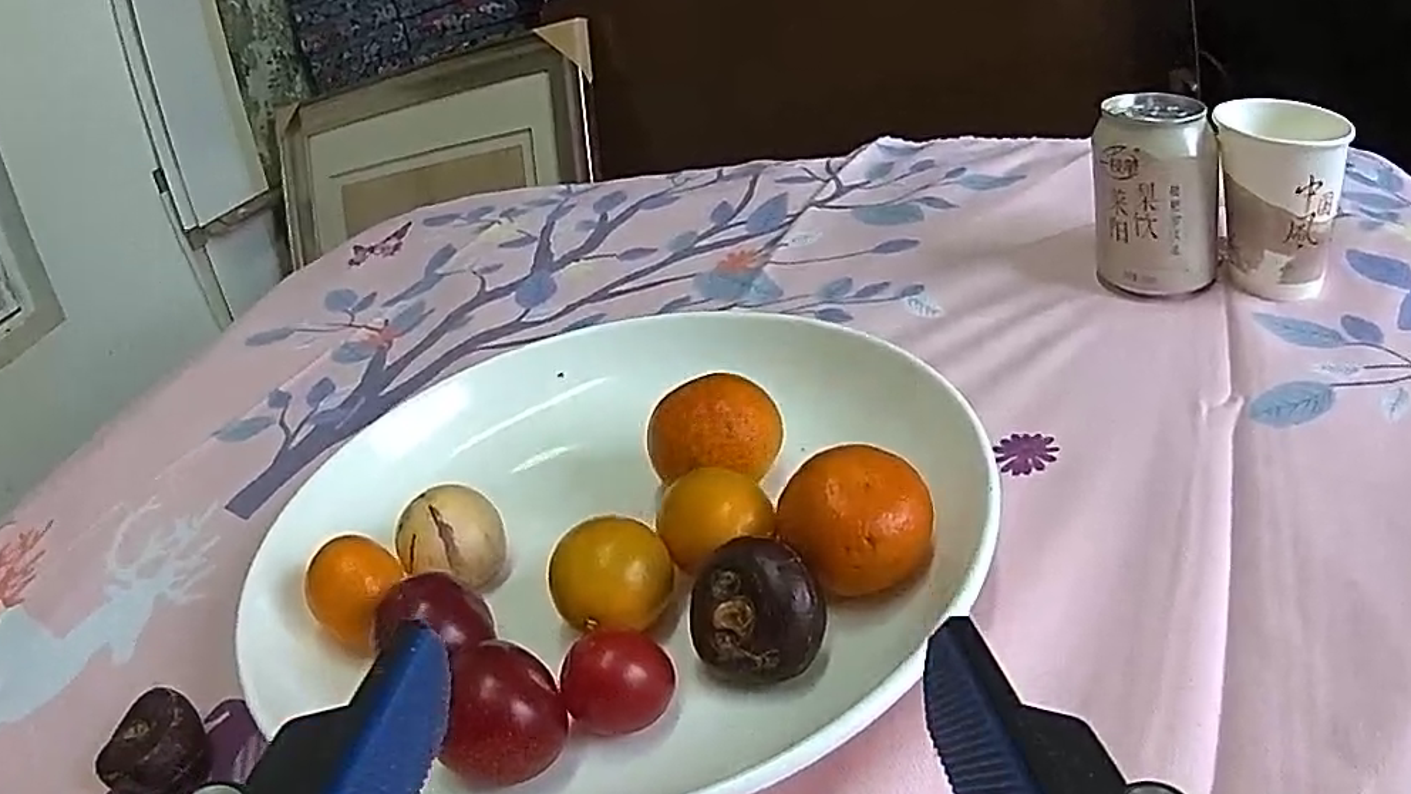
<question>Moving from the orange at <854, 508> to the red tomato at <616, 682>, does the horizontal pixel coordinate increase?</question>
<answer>no</answer>
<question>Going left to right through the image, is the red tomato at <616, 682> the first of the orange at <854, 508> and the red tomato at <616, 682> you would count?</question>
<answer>yes</answer>
